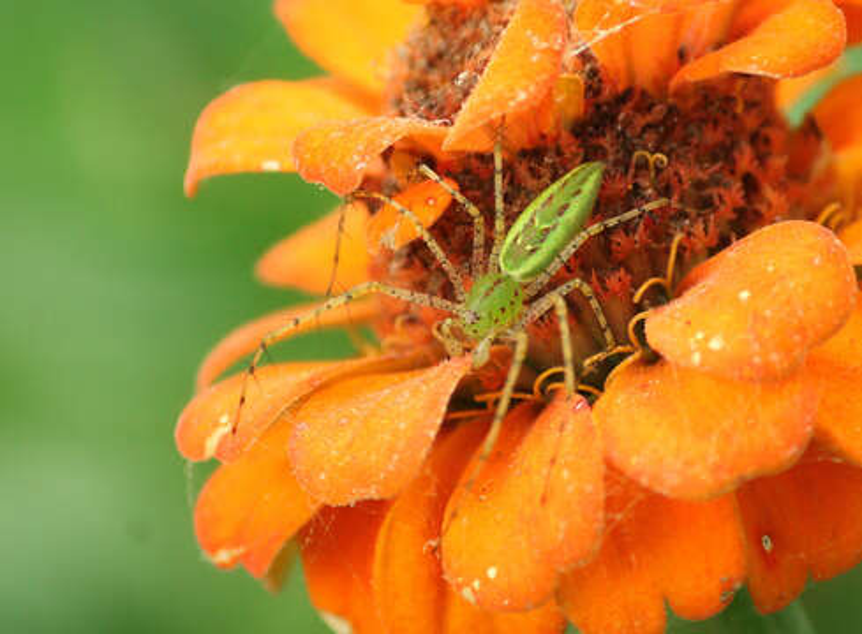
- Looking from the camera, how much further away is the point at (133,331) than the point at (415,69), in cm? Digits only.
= 5.3
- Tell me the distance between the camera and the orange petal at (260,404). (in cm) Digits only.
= 14.0
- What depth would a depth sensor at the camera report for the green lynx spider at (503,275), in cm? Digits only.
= 15.0
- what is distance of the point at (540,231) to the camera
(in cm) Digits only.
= 14.1
